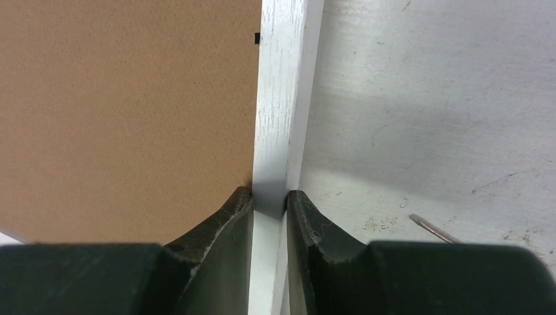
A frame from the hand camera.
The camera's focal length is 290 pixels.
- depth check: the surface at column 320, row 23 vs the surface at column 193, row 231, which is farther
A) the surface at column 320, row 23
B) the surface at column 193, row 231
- A
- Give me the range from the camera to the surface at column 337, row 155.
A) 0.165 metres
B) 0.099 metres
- A
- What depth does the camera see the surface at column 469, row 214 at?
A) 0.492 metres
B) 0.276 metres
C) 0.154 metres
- C
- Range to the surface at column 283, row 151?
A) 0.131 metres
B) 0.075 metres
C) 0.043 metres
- A
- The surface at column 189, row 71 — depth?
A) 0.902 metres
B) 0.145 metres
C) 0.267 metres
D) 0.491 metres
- B
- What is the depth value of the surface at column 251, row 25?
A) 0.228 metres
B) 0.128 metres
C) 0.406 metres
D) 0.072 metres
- B
